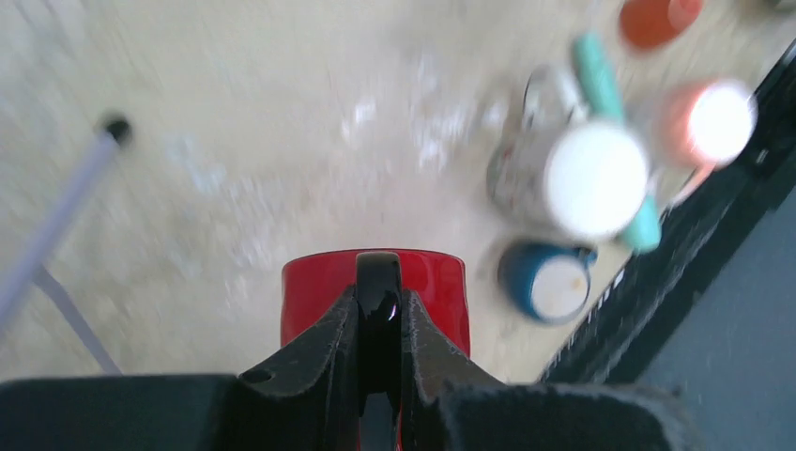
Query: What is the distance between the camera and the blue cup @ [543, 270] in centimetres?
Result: 38.4 centimeters
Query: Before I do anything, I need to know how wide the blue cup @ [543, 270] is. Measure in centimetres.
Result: 8.8 centimeters
